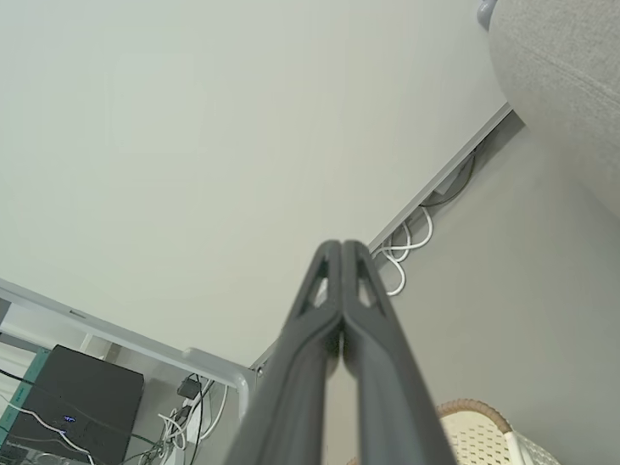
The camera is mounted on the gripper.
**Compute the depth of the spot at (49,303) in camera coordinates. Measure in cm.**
It's 90.9 cm away.

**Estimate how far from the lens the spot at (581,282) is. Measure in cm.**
Around 52.5 cm.

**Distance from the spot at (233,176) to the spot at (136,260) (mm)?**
It's about 279 mm.

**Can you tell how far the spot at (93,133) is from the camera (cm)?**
It's roughly 71.3 cm from the lens.

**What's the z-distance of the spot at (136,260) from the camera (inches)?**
I'd say 34.0 in.

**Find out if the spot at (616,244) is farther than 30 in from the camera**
No.

